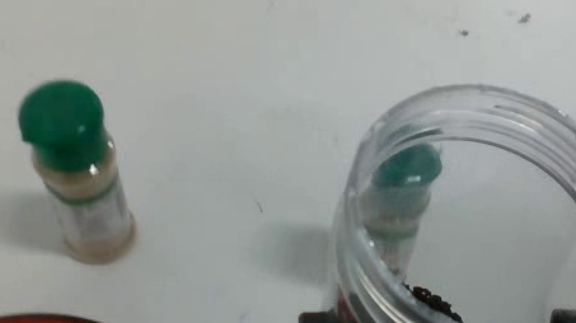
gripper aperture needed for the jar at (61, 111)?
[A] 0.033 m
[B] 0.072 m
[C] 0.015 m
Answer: A
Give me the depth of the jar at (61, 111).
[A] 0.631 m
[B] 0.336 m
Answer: B
